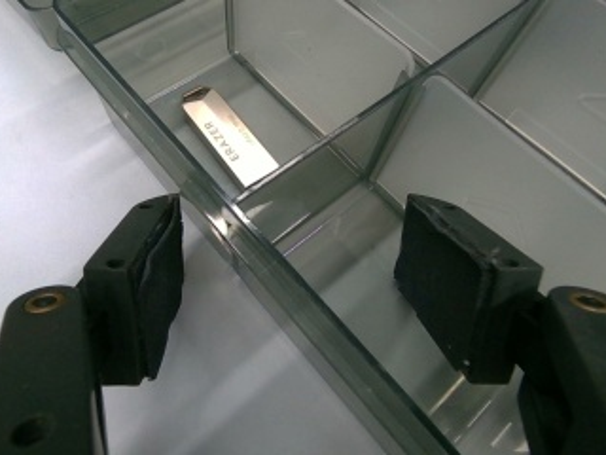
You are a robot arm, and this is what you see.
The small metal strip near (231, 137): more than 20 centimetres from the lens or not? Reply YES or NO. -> NO
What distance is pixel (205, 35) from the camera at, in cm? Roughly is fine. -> Looks like 14 centimetres.
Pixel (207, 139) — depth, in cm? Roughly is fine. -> 12 centimetres or so.
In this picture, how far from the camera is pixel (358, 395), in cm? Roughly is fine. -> Close to 6 centimetres.
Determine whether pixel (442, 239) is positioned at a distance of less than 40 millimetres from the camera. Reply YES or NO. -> NO
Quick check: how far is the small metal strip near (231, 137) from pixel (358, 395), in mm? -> Straight line: 79 millimetres.
